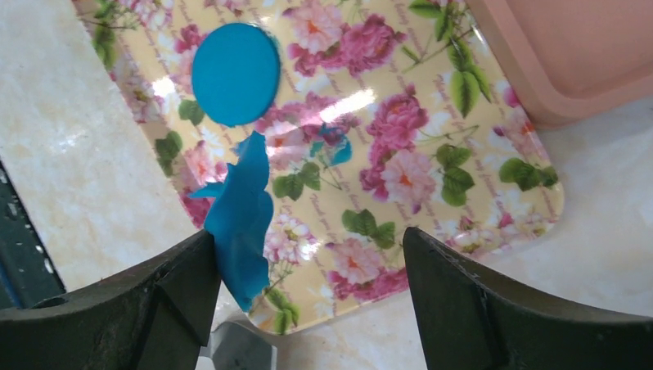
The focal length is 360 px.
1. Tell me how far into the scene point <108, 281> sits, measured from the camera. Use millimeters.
88 millimeters.
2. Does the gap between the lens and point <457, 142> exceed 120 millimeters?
Yes.
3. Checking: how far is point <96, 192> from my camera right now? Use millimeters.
294 millimeters.
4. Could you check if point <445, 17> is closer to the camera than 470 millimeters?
Yes.
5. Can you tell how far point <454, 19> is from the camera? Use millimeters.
186 millimeters.
